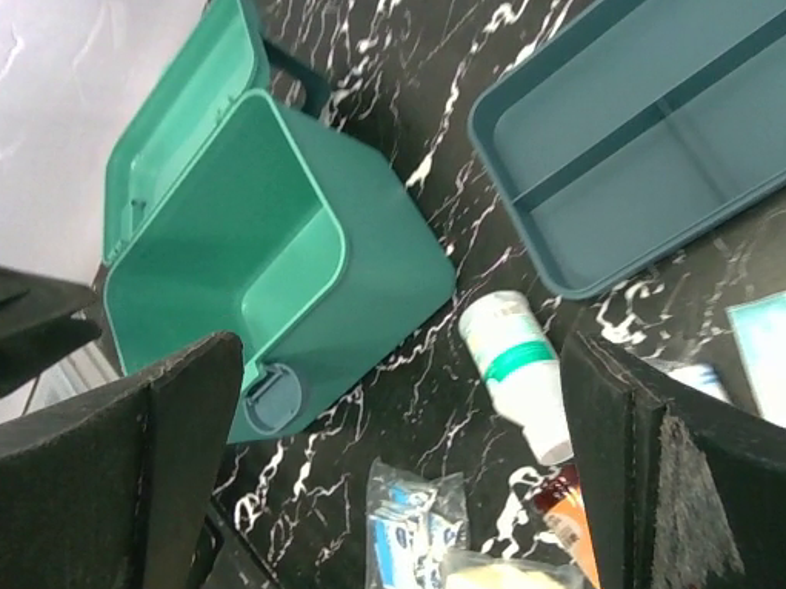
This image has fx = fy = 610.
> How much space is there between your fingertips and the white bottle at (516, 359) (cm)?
19.7
